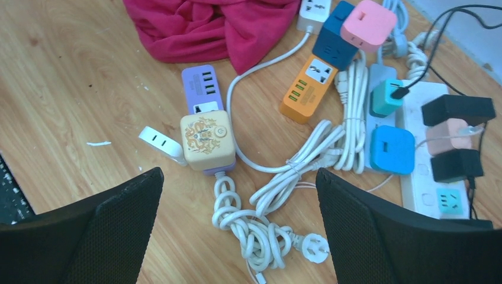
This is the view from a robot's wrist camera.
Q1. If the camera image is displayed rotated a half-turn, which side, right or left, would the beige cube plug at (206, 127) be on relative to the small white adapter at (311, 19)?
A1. right

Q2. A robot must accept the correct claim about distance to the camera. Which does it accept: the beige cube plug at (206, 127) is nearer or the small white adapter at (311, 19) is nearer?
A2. the beige cube plug is nearer

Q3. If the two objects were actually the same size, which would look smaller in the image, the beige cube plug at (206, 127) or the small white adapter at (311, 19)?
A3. the small white adapter

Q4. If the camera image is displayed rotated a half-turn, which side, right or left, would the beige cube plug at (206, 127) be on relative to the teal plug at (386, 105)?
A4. right

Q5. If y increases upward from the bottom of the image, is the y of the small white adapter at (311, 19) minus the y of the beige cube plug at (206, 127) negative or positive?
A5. positive

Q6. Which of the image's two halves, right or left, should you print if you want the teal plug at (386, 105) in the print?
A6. right

